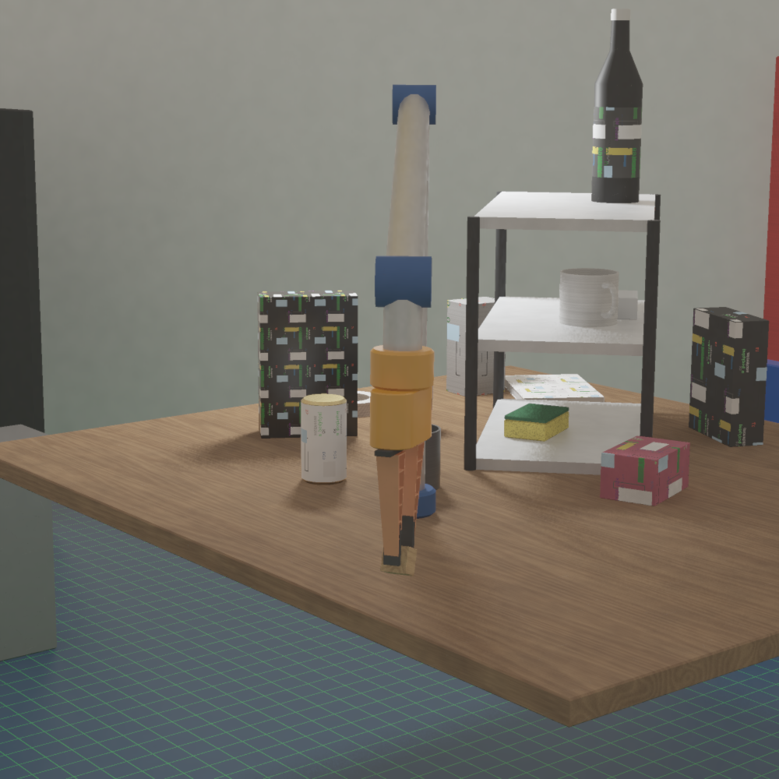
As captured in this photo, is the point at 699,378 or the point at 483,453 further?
the point at 699,378

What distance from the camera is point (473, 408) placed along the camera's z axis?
2.501 metres

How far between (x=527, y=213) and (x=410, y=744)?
141.7 cm

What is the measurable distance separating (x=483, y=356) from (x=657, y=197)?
44.3 centimetres

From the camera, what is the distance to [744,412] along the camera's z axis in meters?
2.673

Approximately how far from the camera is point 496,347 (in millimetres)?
2486

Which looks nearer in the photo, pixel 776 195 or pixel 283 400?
pixel 283 400

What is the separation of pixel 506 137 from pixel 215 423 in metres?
3.137

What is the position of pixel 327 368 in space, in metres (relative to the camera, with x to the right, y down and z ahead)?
(-0.099, -0.033, 2.712)

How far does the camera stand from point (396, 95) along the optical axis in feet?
7.312

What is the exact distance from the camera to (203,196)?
19.190 feet

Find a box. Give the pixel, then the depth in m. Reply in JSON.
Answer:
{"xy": [627, 304], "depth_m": 2.672}

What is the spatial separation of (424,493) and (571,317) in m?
0.493

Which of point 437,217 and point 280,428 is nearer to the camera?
point 280,428

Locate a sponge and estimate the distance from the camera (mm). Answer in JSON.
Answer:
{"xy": [536, 422], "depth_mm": 2634}

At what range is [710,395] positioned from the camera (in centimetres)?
273.2

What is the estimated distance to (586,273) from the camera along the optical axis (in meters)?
2.675

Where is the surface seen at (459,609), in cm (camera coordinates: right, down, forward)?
(7.9, 24.7, 189.5)

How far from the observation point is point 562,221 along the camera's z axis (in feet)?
7.990
